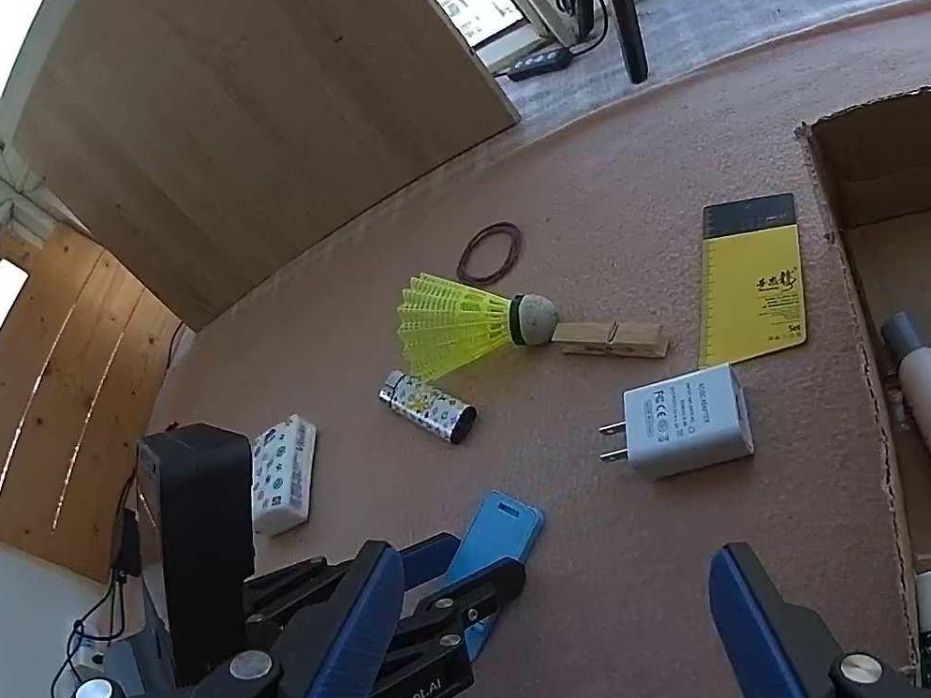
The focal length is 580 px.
Viewed in portrait after an anticlockwise quarter-turn, does the white charger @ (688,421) lie toward the top or bottom?
(A) top
(B) bottom
Answer: A
From the point of view of a person staring straight into this camera, is the white charger toward their right or left?
(A) left
(B) right
Answer: A
